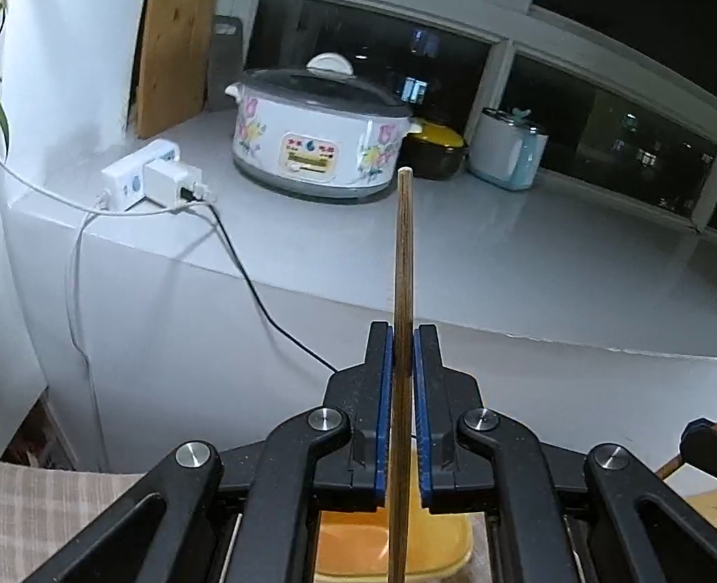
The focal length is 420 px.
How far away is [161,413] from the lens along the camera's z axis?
1.764ft

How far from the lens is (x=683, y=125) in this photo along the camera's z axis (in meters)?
0.956

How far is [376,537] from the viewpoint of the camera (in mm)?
385

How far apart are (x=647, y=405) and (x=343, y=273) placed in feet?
1.514

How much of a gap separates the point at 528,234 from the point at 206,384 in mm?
558

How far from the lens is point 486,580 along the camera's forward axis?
1.142ft

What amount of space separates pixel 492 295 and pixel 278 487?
447mm

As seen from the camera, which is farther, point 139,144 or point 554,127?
point 554,127

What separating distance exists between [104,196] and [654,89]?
133.0cm

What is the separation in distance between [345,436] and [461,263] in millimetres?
473

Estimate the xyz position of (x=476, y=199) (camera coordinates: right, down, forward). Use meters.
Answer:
(0.229, -0.177, 0.782)

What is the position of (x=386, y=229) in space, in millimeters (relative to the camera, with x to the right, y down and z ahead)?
(38, -84, 568)

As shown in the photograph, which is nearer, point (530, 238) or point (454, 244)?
point (454, 244)

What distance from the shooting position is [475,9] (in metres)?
0.839

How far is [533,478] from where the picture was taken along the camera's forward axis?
2.61 inches

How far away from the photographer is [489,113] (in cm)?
85.0

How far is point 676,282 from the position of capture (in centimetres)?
67.0

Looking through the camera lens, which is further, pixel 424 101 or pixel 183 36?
pixel 424 101

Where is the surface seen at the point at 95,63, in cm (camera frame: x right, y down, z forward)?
(-39.2, -30.4, 45.6)

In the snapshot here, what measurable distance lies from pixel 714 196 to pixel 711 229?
0.459 ft

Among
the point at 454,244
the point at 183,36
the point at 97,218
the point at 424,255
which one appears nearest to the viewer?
the point at 97,218

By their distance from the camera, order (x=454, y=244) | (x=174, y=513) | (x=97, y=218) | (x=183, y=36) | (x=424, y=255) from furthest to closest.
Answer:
(x=183, y=36) > (x=454, y=244) > (x=424, y=255) > (x=97, y=218) > (x=174, y=513)

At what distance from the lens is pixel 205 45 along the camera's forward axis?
76.0 centimetres
